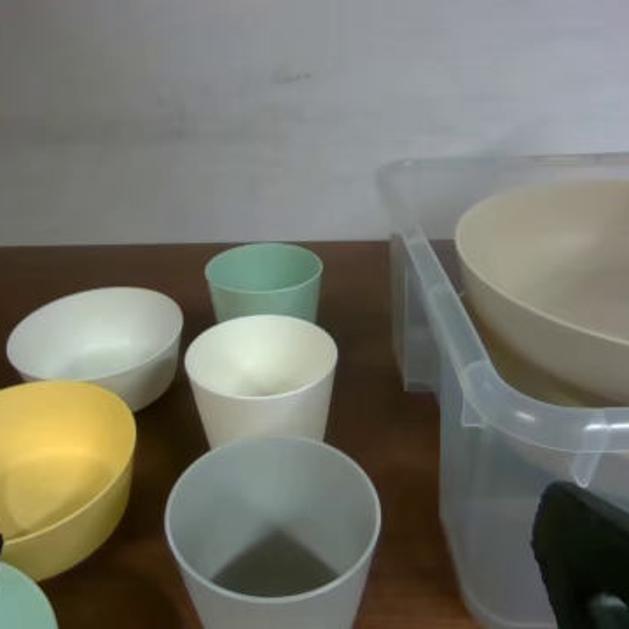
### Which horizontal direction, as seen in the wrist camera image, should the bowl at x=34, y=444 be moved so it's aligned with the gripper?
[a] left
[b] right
b

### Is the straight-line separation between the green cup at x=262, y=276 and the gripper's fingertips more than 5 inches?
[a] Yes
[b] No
a

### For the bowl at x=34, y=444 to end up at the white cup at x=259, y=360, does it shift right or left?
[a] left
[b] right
b

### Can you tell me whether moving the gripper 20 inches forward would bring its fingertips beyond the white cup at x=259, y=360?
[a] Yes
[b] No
a

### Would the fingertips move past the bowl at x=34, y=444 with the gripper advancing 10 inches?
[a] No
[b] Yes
b

